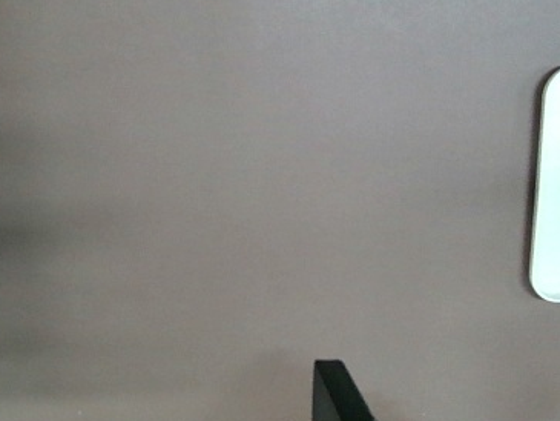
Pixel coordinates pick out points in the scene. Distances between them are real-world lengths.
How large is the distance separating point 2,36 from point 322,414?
527mm

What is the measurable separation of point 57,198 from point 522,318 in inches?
20.32

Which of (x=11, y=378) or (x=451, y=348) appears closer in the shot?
(x=11, y=378)

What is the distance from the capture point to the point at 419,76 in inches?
23.60

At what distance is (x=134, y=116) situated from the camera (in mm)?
571

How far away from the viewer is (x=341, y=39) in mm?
578

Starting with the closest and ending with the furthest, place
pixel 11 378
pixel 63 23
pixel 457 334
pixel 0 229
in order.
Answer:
pixel 63 23 < pixel 0 229 < pixel 11 378 < pixel 457 334

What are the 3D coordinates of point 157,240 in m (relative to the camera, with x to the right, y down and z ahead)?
(-0.128, 0.031, 0.613)

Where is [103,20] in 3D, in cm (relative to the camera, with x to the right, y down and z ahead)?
(-16.8, -18.1, 54.0)

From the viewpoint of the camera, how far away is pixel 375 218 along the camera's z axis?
0.640 meters

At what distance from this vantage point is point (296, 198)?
2.039ft

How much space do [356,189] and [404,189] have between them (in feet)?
0.162

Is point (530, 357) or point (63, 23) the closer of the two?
point (63, 23)

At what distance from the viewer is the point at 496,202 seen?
2.144 feet

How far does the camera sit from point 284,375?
0.683 metres

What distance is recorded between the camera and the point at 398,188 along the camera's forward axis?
0.633 m

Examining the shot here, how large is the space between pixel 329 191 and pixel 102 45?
0.889ft

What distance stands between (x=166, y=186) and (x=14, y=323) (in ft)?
0.734

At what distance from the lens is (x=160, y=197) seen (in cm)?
60.0

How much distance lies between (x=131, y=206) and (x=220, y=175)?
9.6 cm

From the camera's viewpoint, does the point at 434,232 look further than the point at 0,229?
Yes

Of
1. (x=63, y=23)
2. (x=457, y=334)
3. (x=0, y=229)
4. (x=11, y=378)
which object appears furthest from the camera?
(x=457, y=334)

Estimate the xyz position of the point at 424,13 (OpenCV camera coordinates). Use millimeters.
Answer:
(138, -191, 581)
